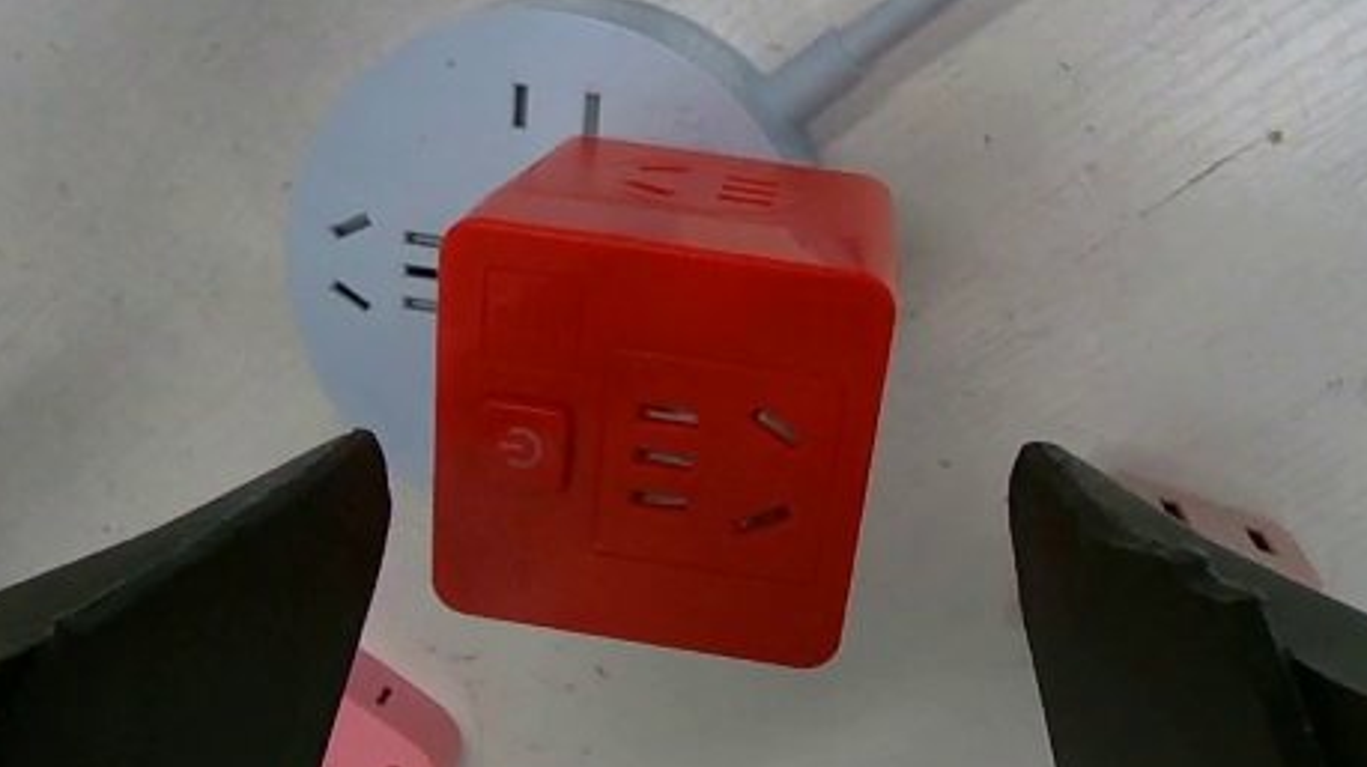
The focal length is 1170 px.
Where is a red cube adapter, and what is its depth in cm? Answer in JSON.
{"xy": [664, 317], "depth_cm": 14.8}
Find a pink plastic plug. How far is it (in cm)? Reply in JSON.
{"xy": [392, 759], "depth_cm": 27.1}
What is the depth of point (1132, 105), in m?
0.218
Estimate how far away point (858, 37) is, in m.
0.218
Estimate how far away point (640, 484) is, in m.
0.156
